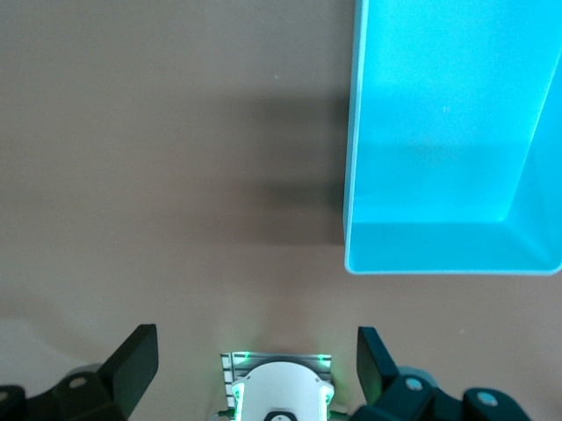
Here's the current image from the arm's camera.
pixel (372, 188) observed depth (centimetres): 44
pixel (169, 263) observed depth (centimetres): 51
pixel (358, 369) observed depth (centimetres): 15
